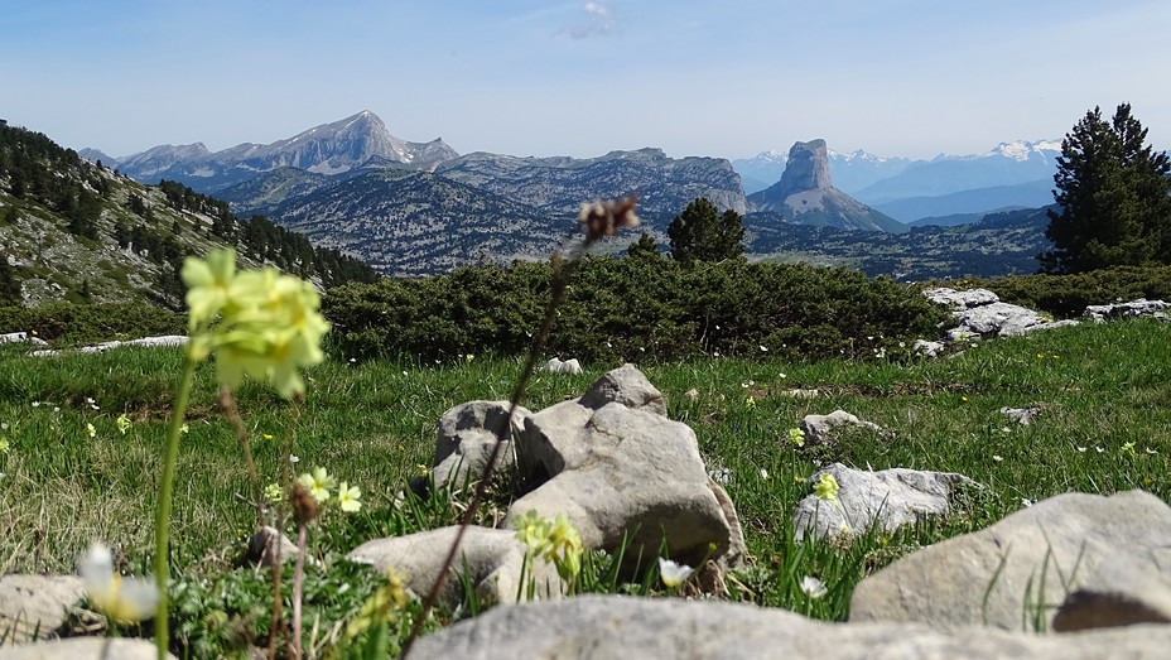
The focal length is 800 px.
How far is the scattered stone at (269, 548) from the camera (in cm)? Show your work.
Endpoints: (247, 548), (297, 548)
True size: about 19.6 cm
Apparent size = 297 - 247 = 50 px
Distance from the camera = focal length * true size / apparent size = 800 * 19.6 / 50 = 313.6 cm
